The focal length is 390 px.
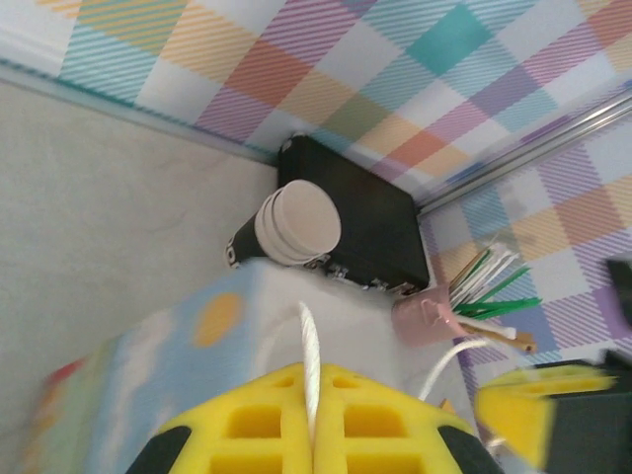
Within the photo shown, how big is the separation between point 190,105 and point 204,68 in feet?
0.223

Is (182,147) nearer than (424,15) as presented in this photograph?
No

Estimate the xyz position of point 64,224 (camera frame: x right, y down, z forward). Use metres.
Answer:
(-0.253, -0.014, 0.395)

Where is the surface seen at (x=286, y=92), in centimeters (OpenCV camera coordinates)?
(-3.4, -20.8, 55.2)

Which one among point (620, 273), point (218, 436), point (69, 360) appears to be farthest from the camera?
point (69, 360)

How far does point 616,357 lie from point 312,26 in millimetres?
438

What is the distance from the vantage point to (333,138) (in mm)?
671

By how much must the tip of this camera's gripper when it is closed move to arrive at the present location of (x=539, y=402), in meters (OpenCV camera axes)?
(0.108, 0.043, 0.090)

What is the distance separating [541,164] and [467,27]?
0.414 m

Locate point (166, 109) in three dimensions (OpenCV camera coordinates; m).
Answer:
(-0.202, -0.181, 0.541)

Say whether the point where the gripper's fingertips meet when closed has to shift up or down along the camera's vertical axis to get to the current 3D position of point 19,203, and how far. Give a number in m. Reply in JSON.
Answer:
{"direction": "up", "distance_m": 0.069}

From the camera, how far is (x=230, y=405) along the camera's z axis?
7.0 centimetres

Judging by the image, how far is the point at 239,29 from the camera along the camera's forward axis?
1.474 feet

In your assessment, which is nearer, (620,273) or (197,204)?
(620,273)

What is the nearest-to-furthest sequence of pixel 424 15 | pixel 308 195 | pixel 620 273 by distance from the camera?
pixel 620 273, pixel 308 195, pixel 424 15

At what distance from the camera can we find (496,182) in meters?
0.849

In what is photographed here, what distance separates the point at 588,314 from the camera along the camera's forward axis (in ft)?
2.288

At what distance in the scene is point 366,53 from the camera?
0.514 m

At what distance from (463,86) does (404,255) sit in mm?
286

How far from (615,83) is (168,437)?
2.824 feet

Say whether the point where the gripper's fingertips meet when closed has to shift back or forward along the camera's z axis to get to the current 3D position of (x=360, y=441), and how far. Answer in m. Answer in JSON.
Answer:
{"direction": "back", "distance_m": 0.033}

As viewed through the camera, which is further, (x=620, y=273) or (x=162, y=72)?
(x=162, y=72)

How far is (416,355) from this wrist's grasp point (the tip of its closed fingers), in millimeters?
657

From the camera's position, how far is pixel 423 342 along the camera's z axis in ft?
2.189

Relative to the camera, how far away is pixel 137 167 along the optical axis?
47.7 centimetres

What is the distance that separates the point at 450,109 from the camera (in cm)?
65.2

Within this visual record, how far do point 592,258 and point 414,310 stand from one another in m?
0.354
